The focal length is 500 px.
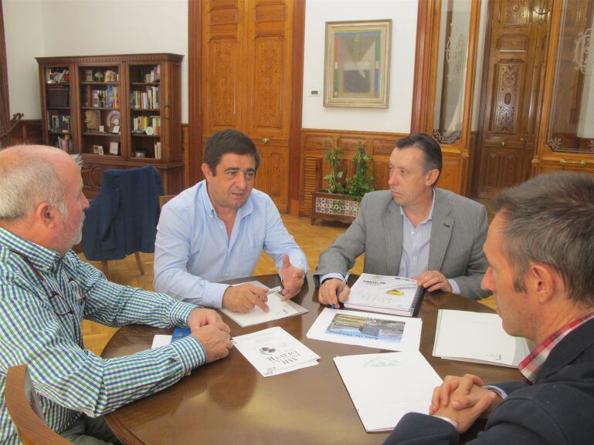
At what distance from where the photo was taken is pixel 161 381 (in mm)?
1172

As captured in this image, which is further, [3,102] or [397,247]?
[3,102]

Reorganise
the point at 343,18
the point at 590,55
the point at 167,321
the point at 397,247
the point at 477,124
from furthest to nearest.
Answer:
the point at 477,124
the point at 343,18
the point at 590,55
the point at 397,247
the point at 167,321

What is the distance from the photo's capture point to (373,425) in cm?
105

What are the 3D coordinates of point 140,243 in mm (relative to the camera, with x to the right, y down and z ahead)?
(-1322, 177, 4235)

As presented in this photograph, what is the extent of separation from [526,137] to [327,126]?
3359 mm

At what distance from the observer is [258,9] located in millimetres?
6754

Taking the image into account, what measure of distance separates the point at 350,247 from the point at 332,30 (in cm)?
477

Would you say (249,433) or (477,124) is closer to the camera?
(249,433)

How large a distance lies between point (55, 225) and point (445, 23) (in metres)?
5.63

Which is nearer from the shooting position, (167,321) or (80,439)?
(80,439)

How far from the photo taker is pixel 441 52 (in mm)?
5881

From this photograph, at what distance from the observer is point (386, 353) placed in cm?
137

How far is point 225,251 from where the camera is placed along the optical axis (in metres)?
2.25

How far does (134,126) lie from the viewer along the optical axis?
7447 millimetres

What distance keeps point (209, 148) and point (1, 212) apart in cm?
113

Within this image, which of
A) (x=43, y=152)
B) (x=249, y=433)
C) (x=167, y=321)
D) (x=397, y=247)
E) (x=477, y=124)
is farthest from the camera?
(x=477, y=124)

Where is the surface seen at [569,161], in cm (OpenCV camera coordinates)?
(262, -59, 481)

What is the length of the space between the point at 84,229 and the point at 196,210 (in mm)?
2233

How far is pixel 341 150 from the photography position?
6.45 meters

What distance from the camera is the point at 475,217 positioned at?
2.25 meters

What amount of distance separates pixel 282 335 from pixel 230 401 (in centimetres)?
38

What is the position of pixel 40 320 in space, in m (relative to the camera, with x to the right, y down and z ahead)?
(-0.57, 0.22, 1.11)
